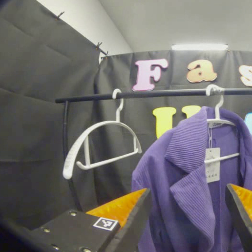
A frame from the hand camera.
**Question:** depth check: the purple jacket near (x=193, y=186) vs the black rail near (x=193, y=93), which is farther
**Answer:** the black rail

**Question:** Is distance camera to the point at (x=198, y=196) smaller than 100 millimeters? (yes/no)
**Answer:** no

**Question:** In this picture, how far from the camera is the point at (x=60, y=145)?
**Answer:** 1001 millimeters

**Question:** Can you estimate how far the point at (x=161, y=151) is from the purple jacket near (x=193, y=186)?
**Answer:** 83 millimeters

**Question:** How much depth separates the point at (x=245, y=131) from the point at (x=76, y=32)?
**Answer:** 771 millimeters

